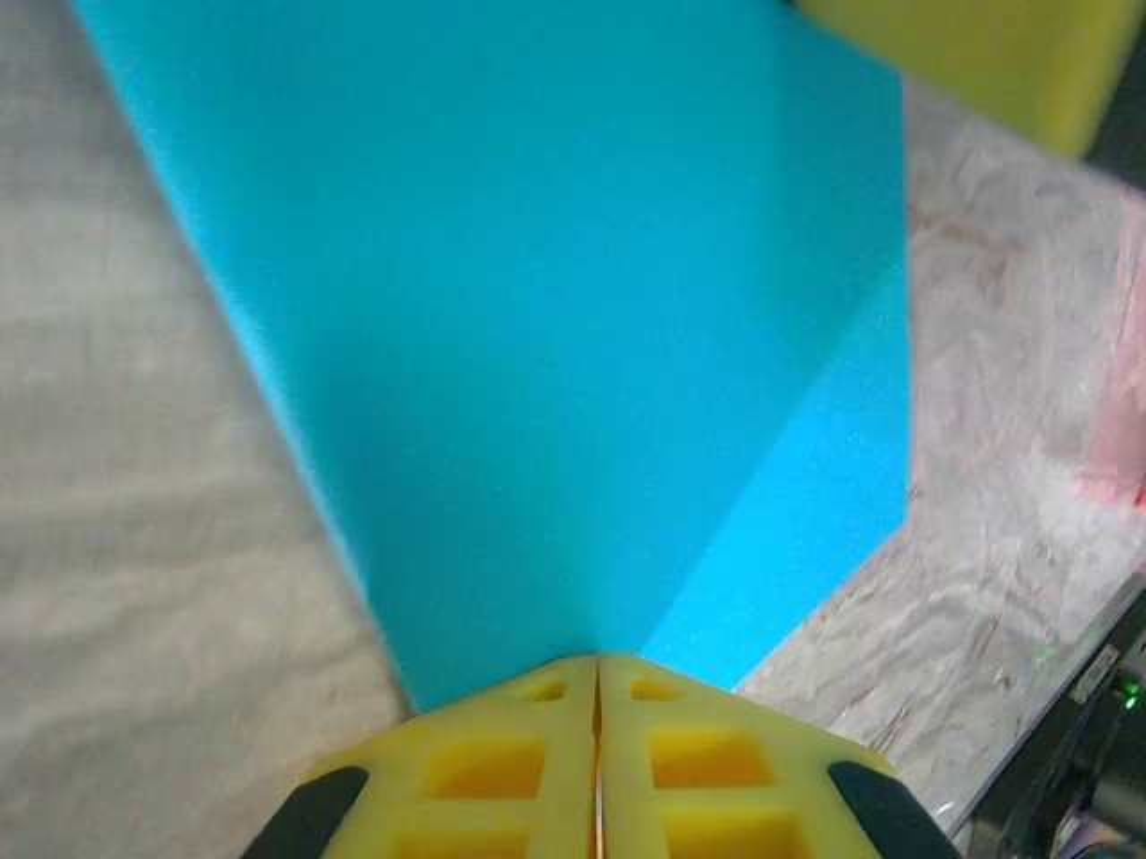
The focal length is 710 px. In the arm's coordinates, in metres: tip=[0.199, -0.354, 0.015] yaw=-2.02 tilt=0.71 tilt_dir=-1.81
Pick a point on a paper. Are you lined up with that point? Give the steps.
Paper: at (538, 323)
Where the gripper would land if lowered vertically: (586, 690)
Error right in the picture ≈ -0.008 m
Error up in the picture ≈ 0.049 m
Picture right, in the arm's axes = (cos(yaw), sin(yaw)) = (cos(-2.02), sin(-2.02)) = (-0.434, -0.901)
Picture up, in the arm's axes = (-sin(yaw), cos(yaw)) = (0.901, -0.434)
Move = error right * picture right + error up * picture up = -0.008 * (-0.434, -0.901) + 0.049 * (0.901, -0.434) = (0.048, -0.014) m
New position = tip + move = (0.199, -0.354) + (0.048, -0.014) = (0.247, -0.368) m
Length of the move = sqrt(0.048^2 + (-0.014)^2) = 0.050 m
Lined up (within 0.02 m)? 0.050 >= 0.02, so no
